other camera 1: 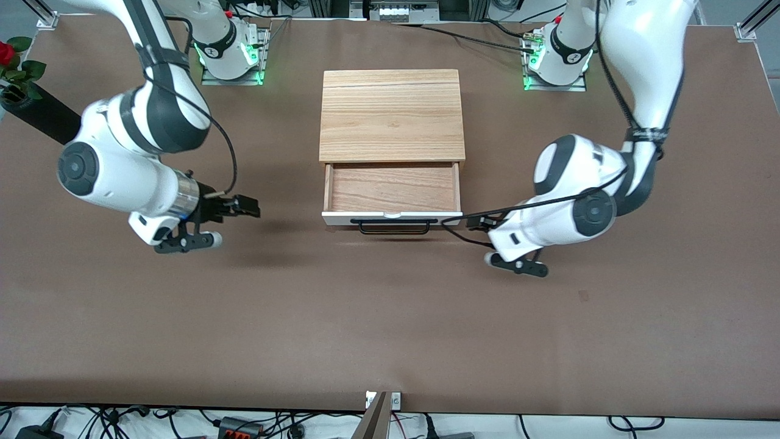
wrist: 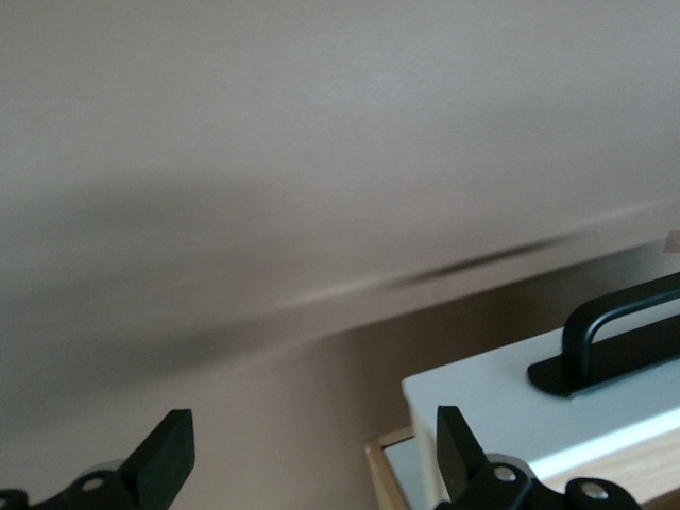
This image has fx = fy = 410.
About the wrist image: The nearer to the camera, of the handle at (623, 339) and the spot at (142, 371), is the handle at (623, 339).
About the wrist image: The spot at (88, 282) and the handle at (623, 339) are 339 millimeters apart.
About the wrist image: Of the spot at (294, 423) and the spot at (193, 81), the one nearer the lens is the spot at (193, 81).
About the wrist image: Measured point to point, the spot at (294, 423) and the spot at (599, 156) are 347 millimeters apart.
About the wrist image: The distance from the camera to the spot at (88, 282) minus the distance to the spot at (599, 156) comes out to -76 millimeters.
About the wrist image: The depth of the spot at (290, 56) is 269 millimeters.
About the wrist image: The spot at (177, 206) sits 277 millimeters from the camera.
